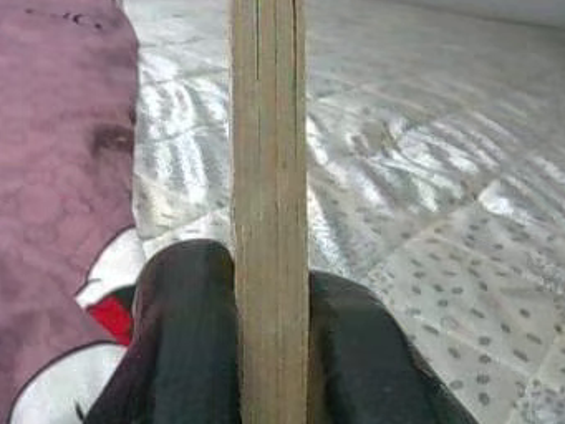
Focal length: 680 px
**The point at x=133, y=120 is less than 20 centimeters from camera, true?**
no

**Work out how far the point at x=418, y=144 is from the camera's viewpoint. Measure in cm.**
Looks like 60.7 centimeters.

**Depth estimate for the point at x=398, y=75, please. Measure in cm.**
The camera is 83.8 centimeters from the point at x=398, y=75.

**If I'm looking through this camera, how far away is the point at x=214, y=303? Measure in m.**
Roughly 0.075 meters from the viewpoint.

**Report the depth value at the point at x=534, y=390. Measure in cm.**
Maybe 31.7 centimeters.

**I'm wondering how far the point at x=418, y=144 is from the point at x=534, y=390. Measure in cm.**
roughly 32.3 centimeters

